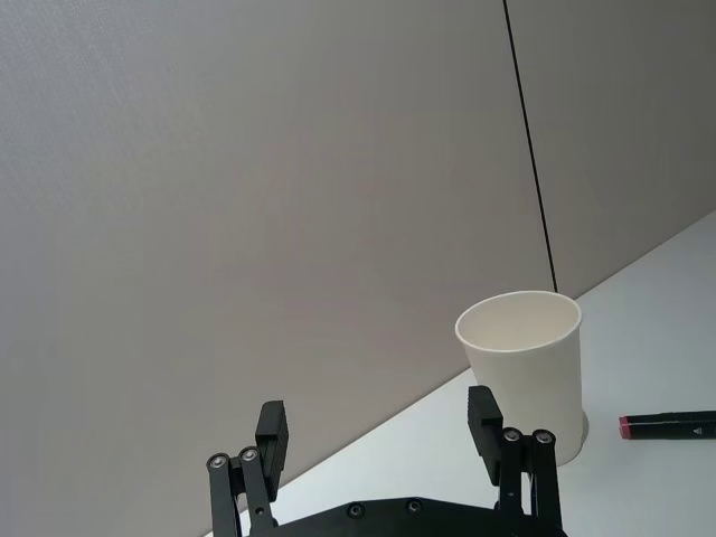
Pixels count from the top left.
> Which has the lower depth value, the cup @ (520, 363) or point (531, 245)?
the cup @ (520, 363)
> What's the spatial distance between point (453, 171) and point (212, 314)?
26.0 centimeters
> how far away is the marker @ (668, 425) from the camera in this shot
31.0 centimeters
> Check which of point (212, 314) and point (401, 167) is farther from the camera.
point (401, 167)
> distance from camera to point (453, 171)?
43.2 centimeters
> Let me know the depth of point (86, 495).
31.3 centimeters
